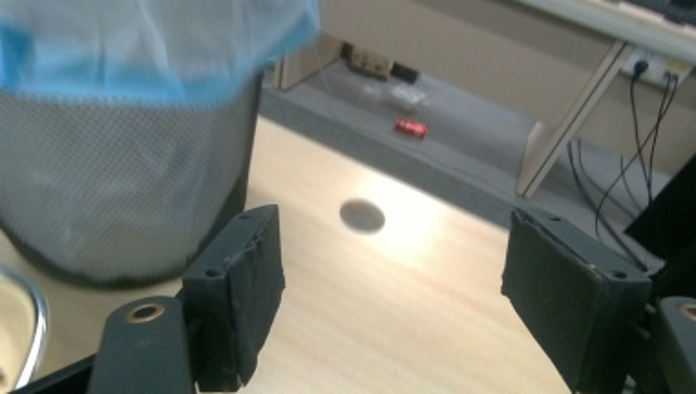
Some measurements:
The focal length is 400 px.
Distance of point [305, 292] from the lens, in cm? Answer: 33.6 centimeters
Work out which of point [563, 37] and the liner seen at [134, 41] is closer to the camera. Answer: The liner seen at [134, 41]
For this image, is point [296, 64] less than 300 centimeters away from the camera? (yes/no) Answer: Yes
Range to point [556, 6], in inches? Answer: 47.8 inches
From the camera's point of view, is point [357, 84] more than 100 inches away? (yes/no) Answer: No
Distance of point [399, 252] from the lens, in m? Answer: 0.391 meters
